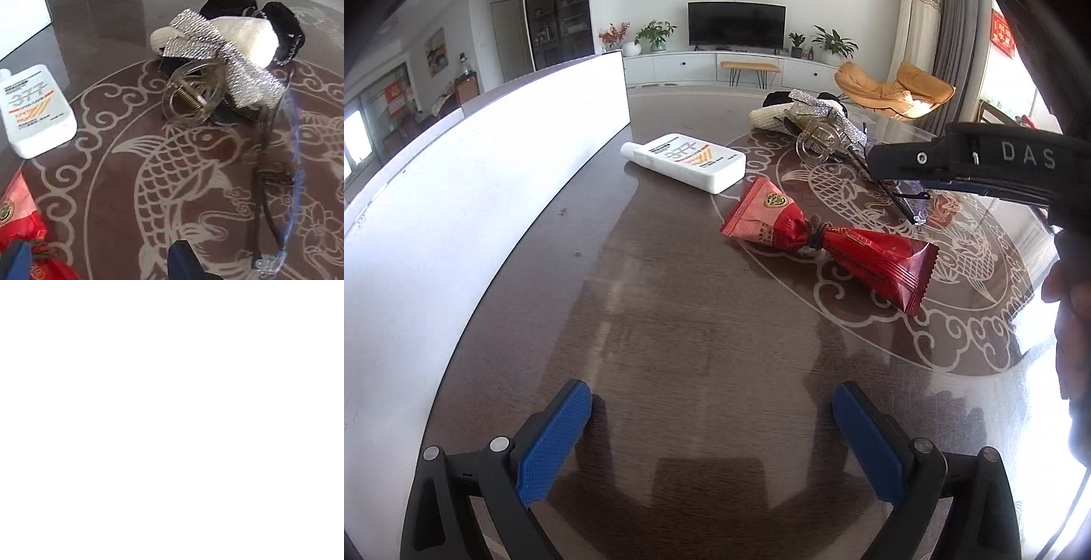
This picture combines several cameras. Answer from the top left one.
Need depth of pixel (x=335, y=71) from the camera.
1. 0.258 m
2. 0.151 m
1
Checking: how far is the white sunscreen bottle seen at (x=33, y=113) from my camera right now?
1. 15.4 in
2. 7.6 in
2
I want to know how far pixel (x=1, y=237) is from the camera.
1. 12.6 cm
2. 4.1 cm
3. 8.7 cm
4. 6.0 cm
1
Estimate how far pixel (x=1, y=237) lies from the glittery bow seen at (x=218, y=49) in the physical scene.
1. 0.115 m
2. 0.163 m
2
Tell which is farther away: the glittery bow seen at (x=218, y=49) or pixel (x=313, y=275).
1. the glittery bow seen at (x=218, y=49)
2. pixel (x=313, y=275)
1
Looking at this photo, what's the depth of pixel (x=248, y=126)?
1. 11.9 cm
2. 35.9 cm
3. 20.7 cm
3
